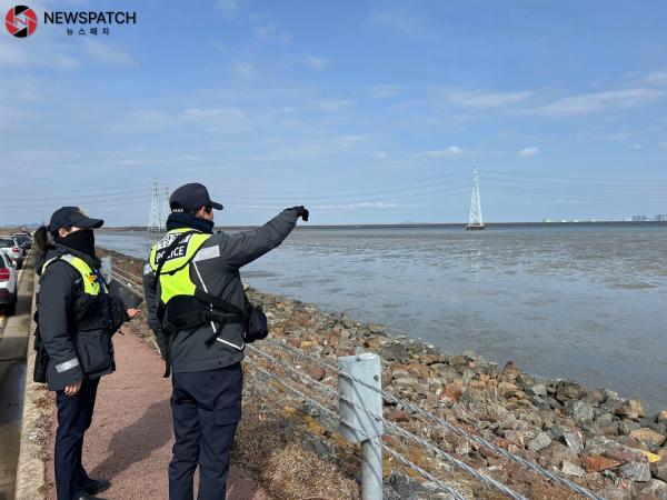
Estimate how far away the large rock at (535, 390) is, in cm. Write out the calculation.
Endpoints: (526, 389), (545, 385)
Real span ≈ 34.9 cm
Span in the image = √((545 - 526)² + (389 - 385)²) = 19 px
Focal length ≈ 530 px
Depth = focal length × real span / span in the image = 530 × 34.9 / 19 = 973.5 cm
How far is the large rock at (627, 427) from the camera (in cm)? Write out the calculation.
Endpoints: (618, 426), (640, 426)
Real span ≈ 33.5 cm
Span in the image = 640 - 618 = 22 px
Depth = focal length × real span / span in the image = 530 × 33.5 / 22 = 807.0 cm
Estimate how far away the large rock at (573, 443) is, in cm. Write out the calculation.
Endpoints: (576, 431), (576, 454)
Real span ≈ 29.7 cm
Span in the image = 454 - 431 = 23 px
Depth = focal length × real span / span in the image = 530 × 29.7 / 23 = 684.4 cm
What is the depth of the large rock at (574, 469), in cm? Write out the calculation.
Endpoints: (561, 466), (585, 473)
Real span ≈ 28.4 cm
Span in the image = √((585 - 561)² + (473 - 466)²) = 25 px
Depth = focal length × real span / span in the image = 530 × 28.4 / 25 = 602.1 cm
